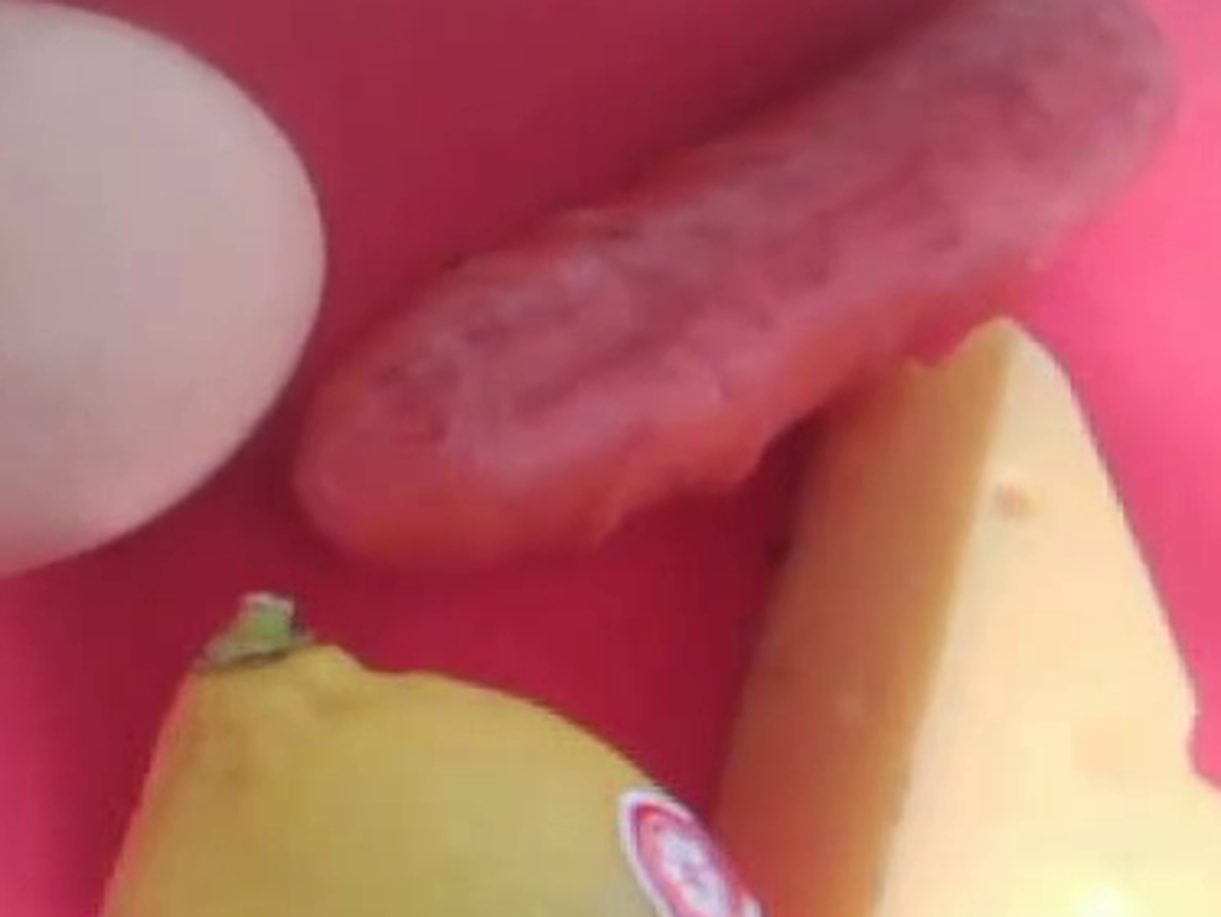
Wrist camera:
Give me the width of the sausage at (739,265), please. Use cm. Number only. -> 2.5
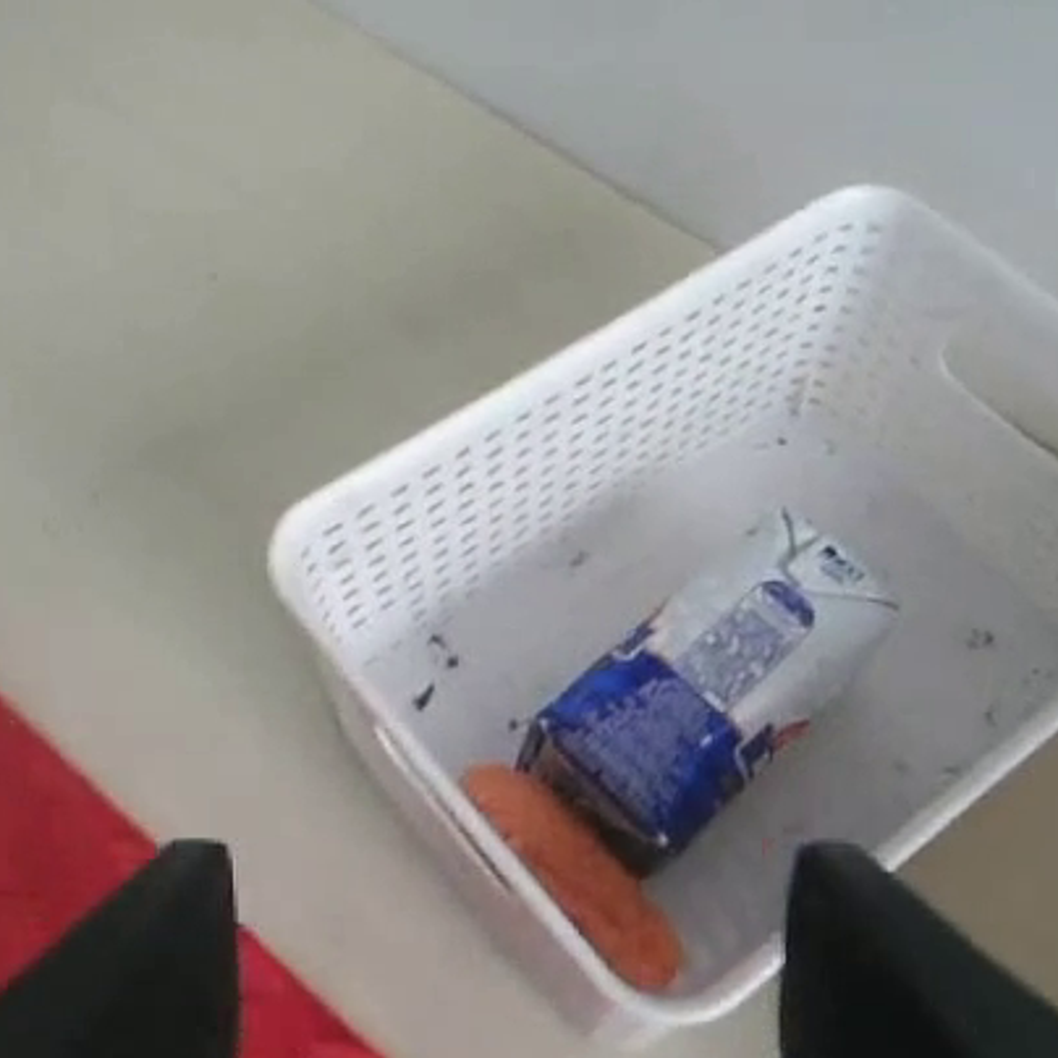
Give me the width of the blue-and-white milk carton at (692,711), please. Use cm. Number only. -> 4.5
